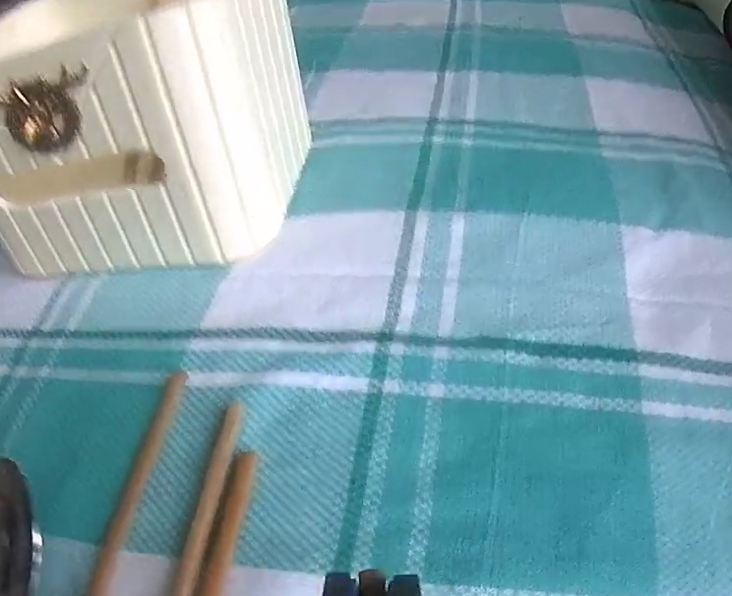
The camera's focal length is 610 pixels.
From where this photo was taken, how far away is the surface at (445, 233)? 0.276 m
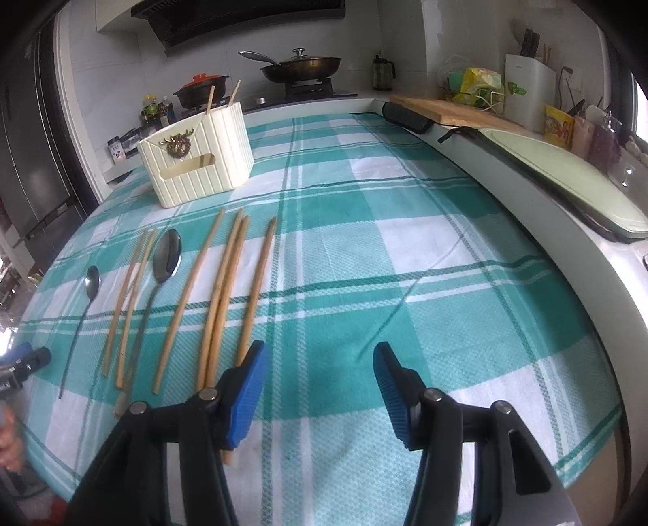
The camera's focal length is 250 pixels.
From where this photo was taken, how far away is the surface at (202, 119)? 0.254 m
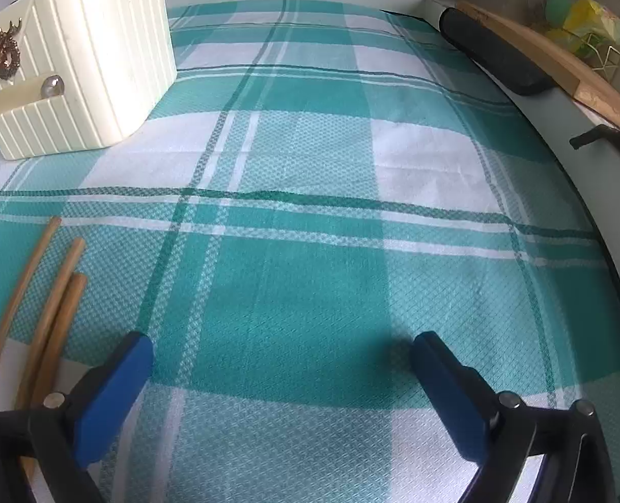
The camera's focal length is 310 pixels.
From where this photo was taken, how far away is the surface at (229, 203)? 0.149 m
